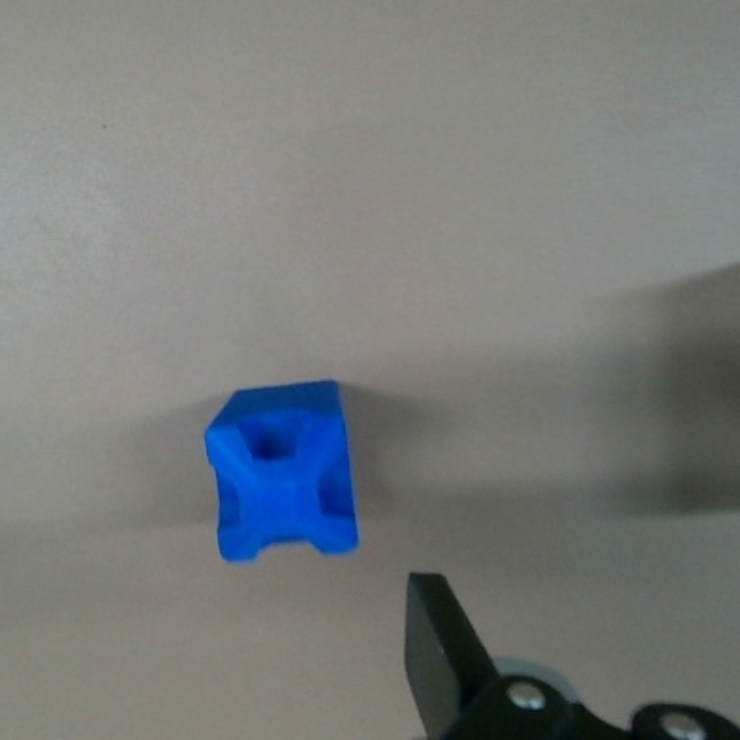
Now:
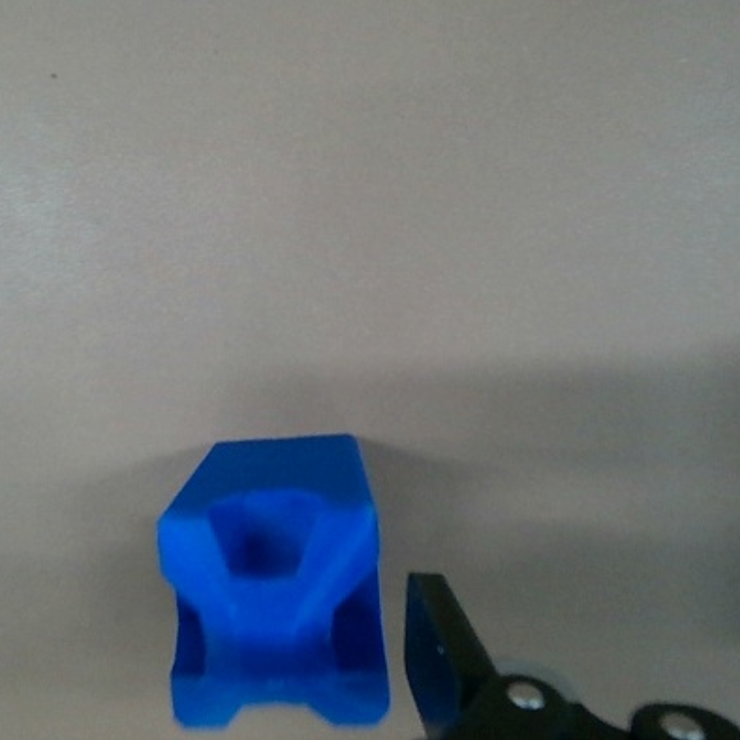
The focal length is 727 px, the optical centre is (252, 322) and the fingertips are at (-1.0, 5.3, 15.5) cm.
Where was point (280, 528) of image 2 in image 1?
[283, 432]
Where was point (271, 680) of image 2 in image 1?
[283, 527]
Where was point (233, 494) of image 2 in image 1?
[252, 414]
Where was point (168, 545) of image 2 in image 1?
[211, 444]
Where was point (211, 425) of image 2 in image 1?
[231, 378]
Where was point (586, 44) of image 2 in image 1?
[492, 88]
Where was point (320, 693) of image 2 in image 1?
[315, 534]
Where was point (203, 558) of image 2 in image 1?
[235, 451]
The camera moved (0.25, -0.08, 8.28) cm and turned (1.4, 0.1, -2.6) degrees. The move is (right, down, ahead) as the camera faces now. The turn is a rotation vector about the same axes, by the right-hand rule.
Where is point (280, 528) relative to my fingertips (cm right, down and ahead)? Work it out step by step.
In image 1: (283, 432)
Lens distortion: small
Without the rotation = (283, 432) rotated by (-1.4, -0.1, 2.6) degrees = (276, 451)
Parallax in y = 451 − 528 = -77 px
Pixels from centre = 451 − 322 = 129 px
Depth = (focal length × move down − pixels from centre × move ahead) ÷ parallax = (727 × (-0.08) − 129 × 8.28) ÷ (-77) = (-58.16 − 1068.12) ÷ (-77) = -1126.28 ÷ (-77) = 14.6 cm
Right of the camera = (x − centre x) × depth ÷ focal length = (280 − 252) × 14.6 ÷ 727 = 0.6 cm
Down from the camera = (y − centre y) × depth ÷ focal length = (528 − 322) × 14.6 ÷ 727 = 4.1 cm
From the fingertips = (right, down, depth) − fingertips = (0.6, 4.1, 14.6) − (-1.0, 5.3, 15.5) = (1.6, -1.2, -0.9) cm
Between the fingers? maybe
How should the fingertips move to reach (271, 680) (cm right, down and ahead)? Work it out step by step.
In image 1: (283, 527)
Lens distortion: small
Without the rotation = (283, 527) rotated by (-1.4, -0.1, 2.6) degrees = (272, 547)
Parallax in y = 547 − 680 = -133 px
Pixels from centre = 547 − 322 = 225 px
Depth = (focal length × move down − pixels from centre × move ahead) ÷ parallax = (727 × (-0.08) − 225 × 8.28) ÷ (-133) = (-58.16 − 1863) ÷ (-133) = -1921.16 ÷ (-133) = 14.4 cm
Right of the camera = (x − centre x) × depth ÷ focal length = (271 − 252) × 14.4 ÷ 727 = 0.4 cm
Down from the camera = (y − centre y) × depth ÷ focal length = (680 − 322) × 14.4 ÷ 727 = 7.1 cm
From the fingertips = (right, down, depth) − fingertips = (0.4, 7.1, 14.4) − (-1.0, 5.3, 15.5) = (1.4, 1.8, -1.1) cm
Between the fingers? maybe
